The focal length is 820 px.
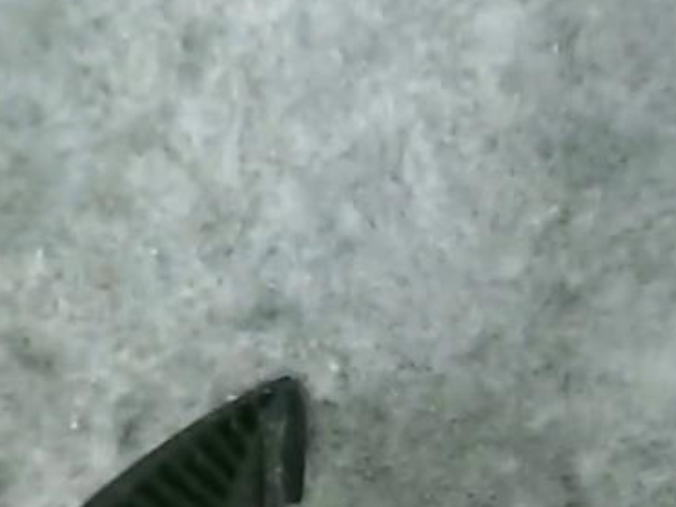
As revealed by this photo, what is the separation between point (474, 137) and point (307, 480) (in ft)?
0.180

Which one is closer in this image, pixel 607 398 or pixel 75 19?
pixel 75 19

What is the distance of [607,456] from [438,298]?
0.040 meters

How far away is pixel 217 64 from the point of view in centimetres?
10.6

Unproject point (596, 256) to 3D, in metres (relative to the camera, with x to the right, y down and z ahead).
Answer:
(0.039, 0.000, 0.123)

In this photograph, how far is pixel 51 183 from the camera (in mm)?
104

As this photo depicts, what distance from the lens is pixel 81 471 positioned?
11.2cm

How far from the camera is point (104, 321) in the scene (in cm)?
10.9

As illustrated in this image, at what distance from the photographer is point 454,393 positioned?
0.401 ft

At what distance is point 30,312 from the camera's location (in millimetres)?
107

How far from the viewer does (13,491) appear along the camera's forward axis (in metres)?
0.110

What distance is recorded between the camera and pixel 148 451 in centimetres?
11.3

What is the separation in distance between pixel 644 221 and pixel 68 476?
0.091 metres

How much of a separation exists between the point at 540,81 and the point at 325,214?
36 mm

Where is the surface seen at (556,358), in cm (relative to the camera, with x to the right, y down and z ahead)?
(3.4, 1.6, 12.5)

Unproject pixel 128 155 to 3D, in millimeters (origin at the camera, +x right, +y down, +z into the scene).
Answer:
(-27, -12, 106)

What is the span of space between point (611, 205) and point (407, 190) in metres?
0.032

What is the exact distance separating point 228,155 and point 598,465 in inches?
3.00

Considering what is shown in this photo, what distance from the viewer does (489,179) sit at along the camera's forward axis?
0.117 meters
